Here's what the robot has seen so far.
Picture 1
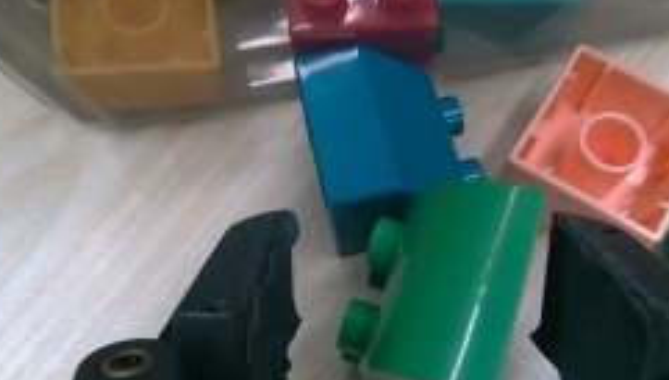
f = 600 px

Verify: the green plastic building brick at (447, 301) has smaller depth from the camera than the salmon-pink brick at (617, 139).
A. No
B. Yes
B.
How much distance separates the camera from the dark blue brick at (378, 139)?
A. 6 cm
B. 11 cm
B.
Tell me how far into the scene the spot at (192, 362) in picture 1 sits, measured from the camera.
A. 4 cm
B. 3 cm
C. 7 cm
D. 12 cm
C.
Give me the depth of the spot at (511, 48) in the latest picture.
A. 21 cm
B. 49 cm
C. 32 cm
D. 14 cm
D.
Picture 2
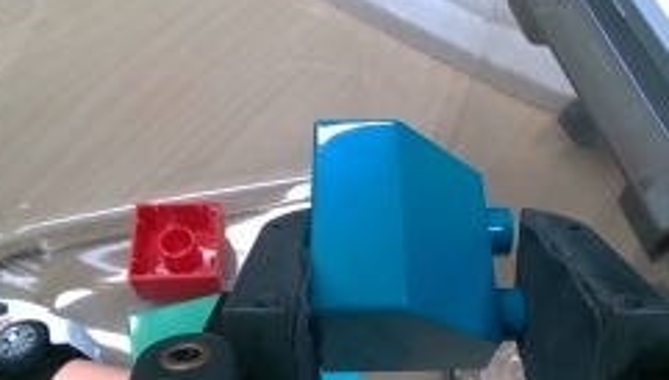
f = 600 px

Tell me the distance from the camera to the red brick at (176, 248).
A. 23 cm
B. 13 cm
A.
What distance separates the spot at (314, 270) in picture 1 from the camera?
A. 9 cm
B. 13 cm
B.
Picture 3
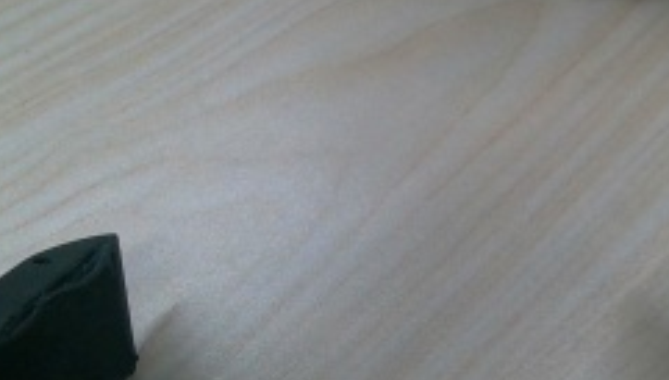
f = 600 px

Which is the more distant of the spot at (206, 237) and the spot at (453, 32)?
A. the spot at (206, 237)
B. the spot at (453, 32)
B.
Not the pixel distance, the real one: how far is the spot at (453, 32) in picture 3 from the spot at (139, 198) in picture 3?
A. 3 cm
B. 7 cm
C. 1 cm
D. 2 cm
B.
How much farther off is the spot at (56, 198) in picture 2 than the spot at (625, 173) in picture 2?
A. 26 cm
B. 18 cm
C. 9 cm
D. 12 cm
D.
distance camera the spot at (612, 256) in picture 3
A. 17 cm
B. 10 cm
B.
